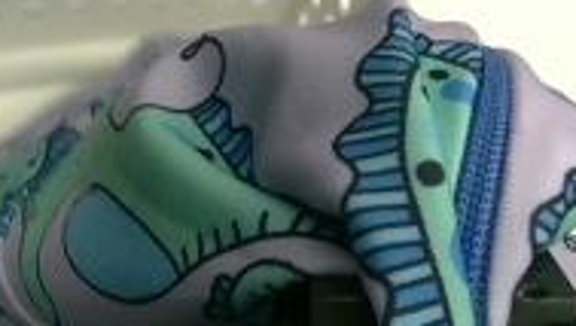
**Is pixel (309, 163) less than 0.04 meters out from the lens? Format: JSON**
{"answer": false}

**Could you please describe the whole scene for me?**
A pale lilac-grey piece of fabric printed with green and blue cartoon creatures fills most of the view, bunched up in folds. A blue strip runs down it on the right, and some dark parts show at the bottom edge. The background is pale and blurry.

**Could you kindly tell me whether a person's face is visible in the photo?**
No, there isn't a person's face in view.

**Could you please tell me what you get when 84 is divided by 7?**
12

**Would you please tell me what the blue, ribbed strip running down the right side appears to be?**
It looks like a zip.

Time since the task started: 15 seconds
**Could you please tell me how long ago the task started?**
15 seconds ago

